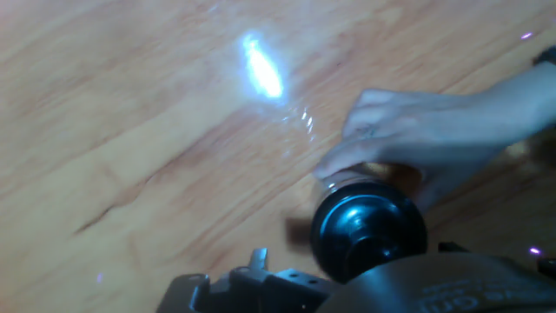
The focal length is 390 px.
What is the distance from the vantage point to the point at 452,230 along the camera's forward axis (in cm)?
32.6

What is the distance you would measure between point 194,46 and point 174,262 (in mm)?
188

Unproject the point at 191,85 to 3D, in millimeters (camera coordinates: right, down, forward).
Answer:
(-77, -60, 328)

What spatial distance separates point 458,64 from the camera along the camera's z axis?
30.8 centimetres

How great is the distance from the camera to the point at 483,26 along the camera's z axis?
303 mm

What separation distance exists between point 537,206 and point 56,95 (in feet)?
1.35

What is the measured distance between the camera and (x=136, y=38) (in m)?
0.33

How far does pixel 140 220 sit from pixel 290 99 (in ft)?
0.56

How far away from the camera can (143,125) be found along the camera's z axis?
33.6 cm

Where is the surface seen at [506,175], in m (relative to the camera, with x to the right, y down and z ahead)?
(0.179, 0.014, 0.316)

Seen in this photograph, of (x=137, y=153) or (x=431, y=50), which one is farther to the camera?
(x=137, y=153)

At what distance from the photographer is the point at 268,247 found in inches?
13.50

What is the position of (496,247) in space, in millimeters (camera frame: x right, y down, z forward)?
(175, 73, 324)

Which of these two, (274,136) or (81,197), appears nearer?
(274,136)

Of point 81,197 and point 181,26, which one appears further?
point 81,197

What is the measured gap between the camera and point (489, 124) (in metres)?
0.25

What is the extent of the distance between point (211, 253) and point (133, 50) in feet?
0.61

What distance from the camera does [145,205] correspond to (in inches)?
13.64

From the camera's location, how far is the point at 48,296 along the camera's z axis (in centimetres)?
36.8

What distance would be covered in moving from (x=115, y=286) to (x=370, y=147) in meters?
0.26

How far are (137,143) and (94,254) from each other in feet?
0.37
